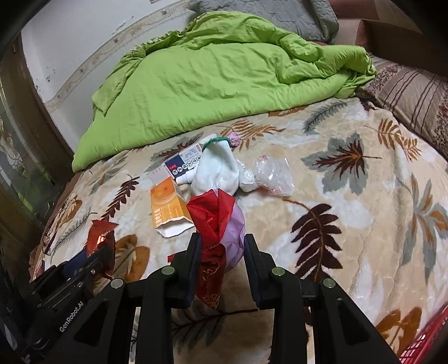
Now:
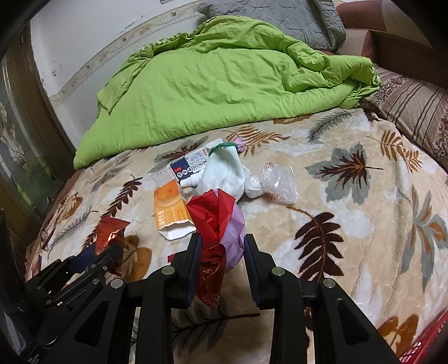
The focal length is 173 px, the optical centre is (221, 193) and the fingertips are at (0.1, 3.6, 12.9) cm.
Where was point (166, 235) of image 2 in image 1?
[163, 233]
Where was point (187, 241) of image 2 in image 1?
[185, 240]
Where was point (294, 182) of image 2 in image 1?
[289, 174]
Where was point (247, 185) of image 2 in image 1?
[241, 179]
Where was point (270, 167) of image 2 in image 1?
[263, 160]
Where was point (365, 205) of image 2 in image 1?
[363, 196]
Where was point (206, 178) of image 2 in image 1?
[200, 174]
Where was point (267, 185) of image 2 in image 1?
[261, 178]
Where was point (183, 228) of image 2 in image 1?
[179, 225]
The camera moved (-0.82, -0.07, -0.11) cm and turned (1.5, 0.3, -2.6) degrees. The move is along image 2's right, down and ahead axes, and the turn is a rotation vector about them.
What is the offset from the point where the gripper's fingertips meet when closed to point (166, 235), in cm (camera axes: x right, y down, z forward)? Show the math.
Same point in image 1: (163, 233)
Lens distortion: small
Corrected for the turn = (163, 233) rotated by (-1.5, -0.3, 2.6) degrees = (160, 235)
Parallax in x = 160 - 166 = -6 px, too small to triangulate
Estimated depth ≈ 22.4 cm
Right of the camera ≈ -7.5 cm
Down from the camera ≈ 5.7 cm
From the fingertips = (right, down, depth) - fingertips = (-7.5, 5.7, 22.4) - (0.1, 3.6, 12.9) = (-7.6, 2.1, 9.5) cm
Between the fingers? no
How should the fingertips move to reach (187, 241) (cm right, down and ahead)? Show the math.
Same point in image 1: (185, 240)
Lens distortion: small
Corrected for the turn = (185, 240) rotated by (-1.5, -0.3, 2.6) degrees = (182, 243)
Parallax in x = 182 - 187 = -5 px, too small to triangulate
Estimated depth ≈ 22.0 cm
Right of the camera ≈ -4.4 cm
Down from the camera ≈ 6.4 cm
From the fingertips = (right, down, depth) - fingertips = (-4.4, 6.4, 22.0) - (0.1, 3.6, 12.9) = (-4.5, 2.8, 9.1) cm
Between the fingers? no
